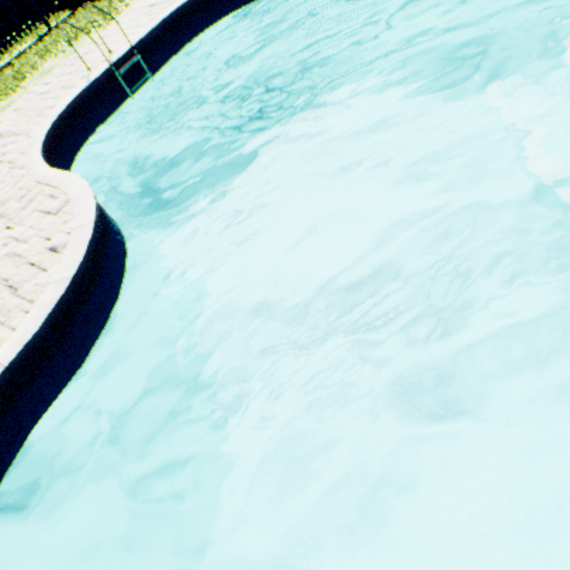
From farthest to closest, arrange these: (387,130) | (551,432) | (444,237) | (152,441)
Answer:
(387,130)
(444,237)
(152,441)
(551,432)

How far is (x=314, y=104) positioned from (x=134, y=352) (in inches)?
305

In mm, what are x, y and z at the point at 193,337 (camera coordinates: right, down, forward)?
(-1437, 864, 7210)

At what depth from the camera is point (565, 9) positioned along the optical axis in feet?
27.5

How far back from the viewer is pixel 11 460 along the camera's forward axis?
180 inches

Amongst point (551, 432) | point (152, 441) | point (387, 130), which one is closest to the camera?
point (551, 432)

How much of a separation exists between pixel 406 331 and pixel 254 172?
568 centimetres

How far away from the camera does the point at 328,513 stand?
15.6 feet

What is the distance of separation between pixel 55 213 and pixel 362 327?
4.46m

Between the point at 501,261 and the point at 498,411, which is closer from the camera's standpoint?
the point at 498,411

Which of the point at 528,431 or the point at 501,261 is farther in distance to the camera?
the point at 501,261

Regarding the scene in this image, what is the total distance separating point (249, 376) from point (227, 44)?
29.3 ft

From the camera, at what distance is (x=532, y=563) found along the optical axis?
3743 millimetres

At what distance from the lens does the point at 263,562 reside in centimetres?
469

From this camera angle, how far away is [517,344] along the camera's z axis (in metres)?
5.20

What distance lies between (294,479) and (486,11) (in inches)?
369

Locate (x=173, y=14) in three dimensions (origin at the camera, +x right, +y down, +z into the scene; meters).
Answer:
(-2.41, -5.88, 10.83)

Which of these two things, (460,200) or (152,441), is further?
(460,200)

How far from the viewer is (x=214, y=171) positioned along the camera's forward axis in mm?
10910

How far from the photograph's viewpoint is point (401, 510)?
4485mm

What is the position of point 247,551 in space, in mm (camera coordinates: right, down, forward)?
(-427, 3033, 4844)

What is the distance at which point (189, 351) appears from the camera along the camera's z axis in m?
6.91

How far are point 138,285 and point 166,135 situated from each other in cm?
615
